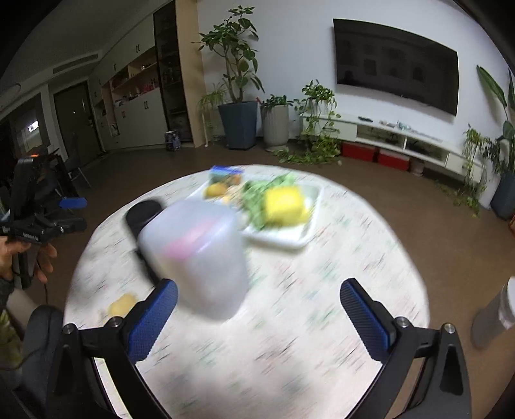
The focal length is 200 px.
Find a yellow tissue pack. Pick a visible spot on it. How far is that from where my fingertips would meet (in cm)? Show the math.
Where the fingertips would meet: pixel (259, 278), depth ≈ 12.9 cm
Yellow tissue pack: pixel (285, 208), depth ≈ 32.7 cm
Forward = object depth − fingertip depth = 32.7 − 12.9 = 19.8 cm
Right of the fingertips ≈ 4.5 cm
Down from the fingertips ≈ -6.2 cm
Total distance = √(forward² + right² + down²) = √(19.8² + 4.5² + (-6.2)²) = 21.2 cm
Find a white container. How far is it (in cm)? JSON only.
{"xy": [192, 245], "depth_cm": 17.3}
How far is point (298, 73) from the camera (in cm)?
156.2
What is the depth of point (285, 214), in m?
0.331
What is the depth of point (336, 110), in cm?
165.8
